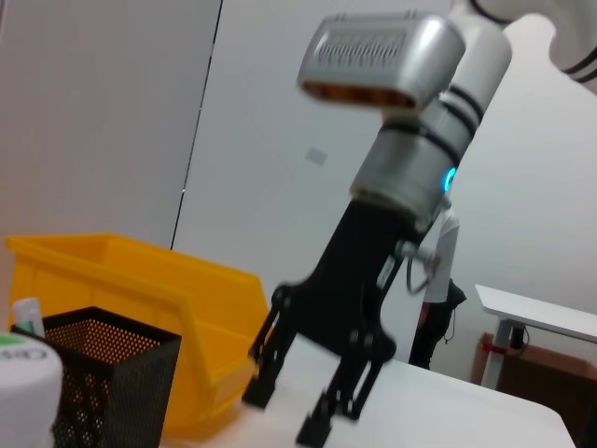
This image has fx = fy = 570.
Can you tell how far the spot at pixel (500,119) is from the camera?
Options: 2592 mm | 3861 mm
2592 mm
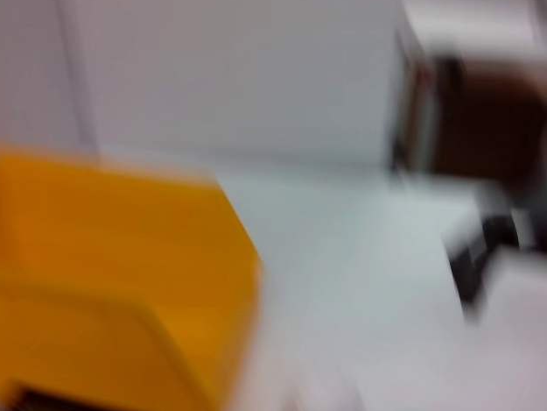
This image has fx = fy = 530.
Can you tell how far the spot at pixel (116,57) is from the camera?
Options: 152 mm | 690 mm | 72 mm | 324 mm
690 mm
